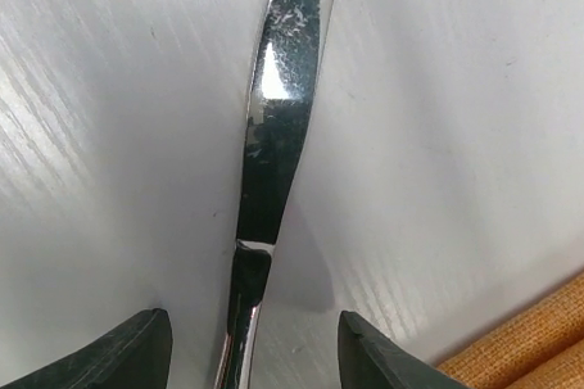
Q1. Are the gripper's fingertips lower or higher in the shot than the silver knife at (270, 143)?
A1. lower

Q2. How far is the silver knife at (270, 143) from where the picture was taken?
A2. 13.2 cm

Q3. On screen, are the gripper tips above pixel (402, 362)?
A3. yes

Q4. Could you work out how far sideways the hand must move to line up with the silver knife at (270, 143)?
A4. right by 0.5 cm

